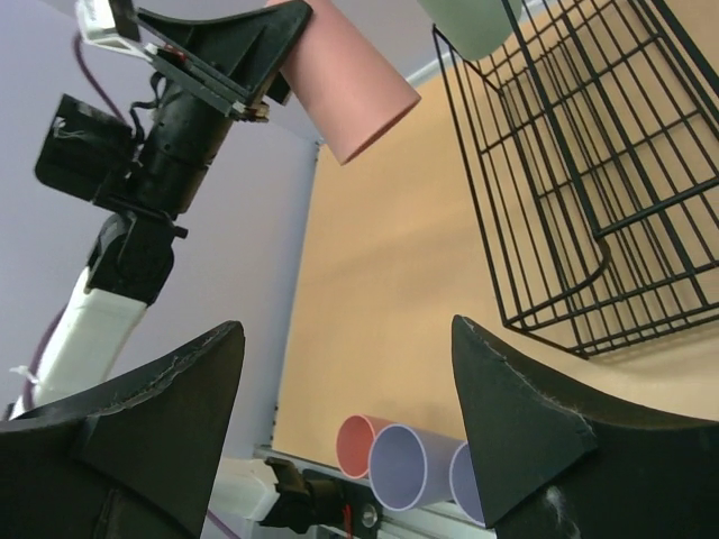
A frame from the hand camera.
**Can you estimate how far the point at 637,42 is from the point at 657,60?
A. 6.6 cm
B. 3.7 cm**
B. 3.7 cm

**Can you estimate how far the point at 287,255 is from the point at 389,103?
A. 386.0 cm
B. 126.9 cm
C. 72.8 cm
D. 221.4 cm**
C. 72.8 cm

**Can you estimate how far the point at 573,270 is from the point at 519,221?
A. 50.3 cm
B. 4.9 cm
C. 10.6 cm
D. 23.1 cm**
C. 10.6 cm

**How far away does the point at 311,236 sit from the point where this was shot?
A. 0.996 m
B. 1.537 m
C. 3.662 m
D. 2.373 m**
A. 0.996 m

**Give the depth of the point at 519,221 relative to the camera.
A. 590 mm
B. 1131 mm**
A. 590 mm

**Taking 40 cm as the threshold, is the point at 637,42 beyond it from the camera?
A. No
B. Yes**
B. Yes

